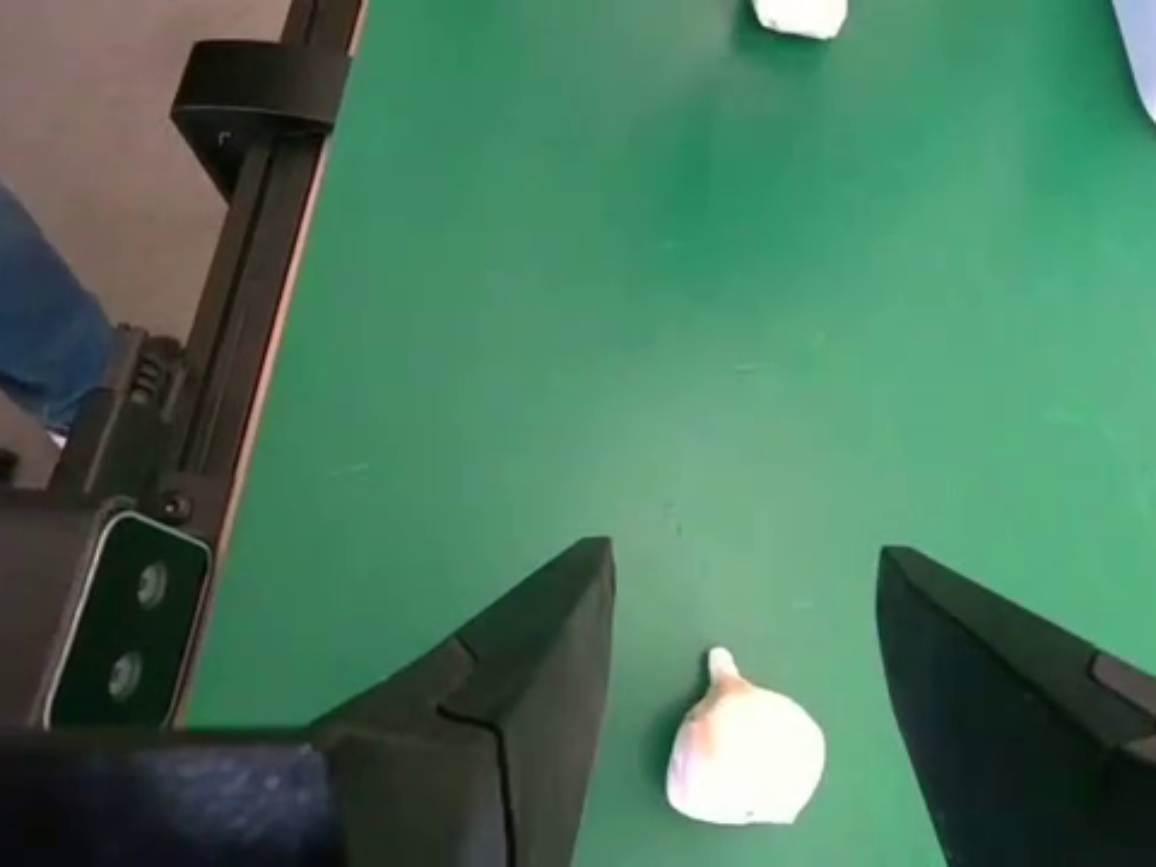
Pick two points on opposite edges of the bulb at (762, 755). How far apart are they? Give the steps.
Real size ≈ 3.4 cm
Endpoints: (682, 723), (820, 778)
Size in the image = √((820 - 682)² + (778 - 723)²) = 149 px
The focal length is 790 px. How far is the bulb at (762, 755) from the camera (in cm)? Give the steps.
Distance from the camera = focal length × real size / size in the image = 790 × 3.4 / 149 = 18.0 cm
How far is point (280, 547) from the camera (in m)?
0.186
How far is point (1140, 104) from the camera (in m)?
0.302
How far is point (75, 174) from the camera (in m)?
1.020
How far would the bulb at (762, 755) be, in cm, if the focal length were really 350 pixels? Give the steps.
Distance from the camera = focal length × real size / size in the image = 350 × 3.4 / 149 = 8.0 cm
